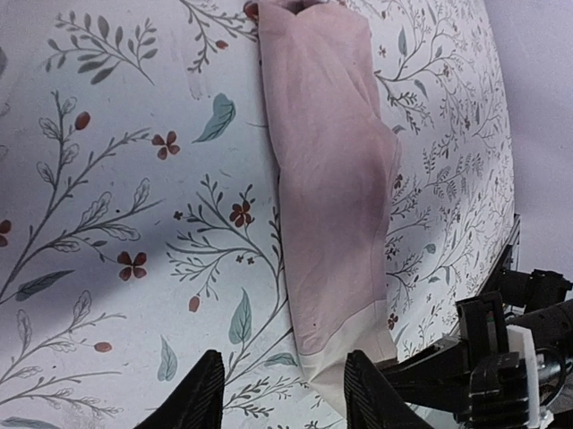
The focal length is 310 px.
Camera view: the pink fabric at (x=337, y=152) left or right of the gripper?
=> right
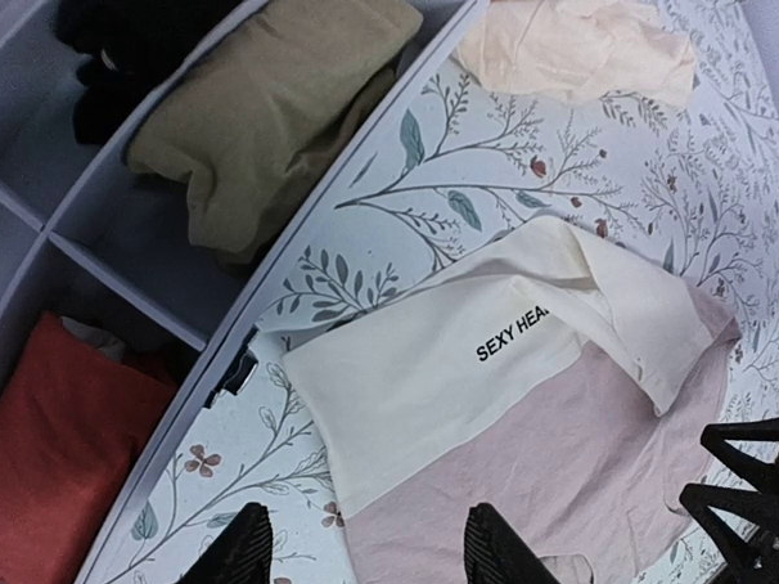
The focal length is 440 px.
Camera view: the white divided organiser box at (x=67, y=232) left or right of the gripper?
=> left
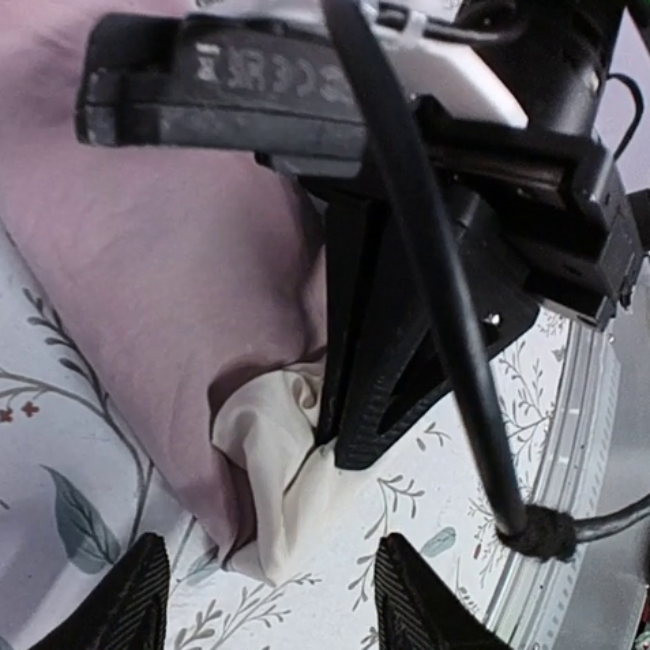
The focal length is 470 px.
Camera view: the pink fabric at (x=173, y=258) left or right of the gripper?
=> left
